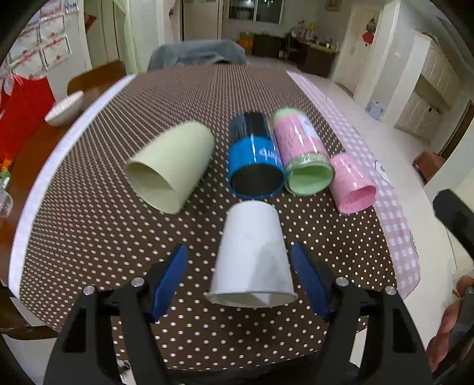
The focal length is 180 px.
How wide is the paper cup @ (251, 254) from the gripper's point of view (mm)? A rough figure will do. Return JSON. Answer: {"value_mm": 60}
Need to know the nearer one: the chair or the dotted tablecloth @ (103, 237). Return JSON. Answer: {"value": "dotted tablecloth"}
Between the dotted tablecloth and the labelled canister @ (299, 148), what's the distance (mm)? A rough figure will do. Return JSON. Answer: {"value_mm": 267}
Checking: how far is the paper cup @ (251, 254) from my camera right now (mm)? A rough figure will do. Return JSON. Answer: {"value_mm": 131}
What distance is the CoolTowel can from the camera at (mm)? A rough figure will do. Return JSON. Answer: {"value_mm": 184}
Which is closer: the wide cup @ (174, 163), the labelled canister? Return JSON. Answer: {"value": "wide cup"}
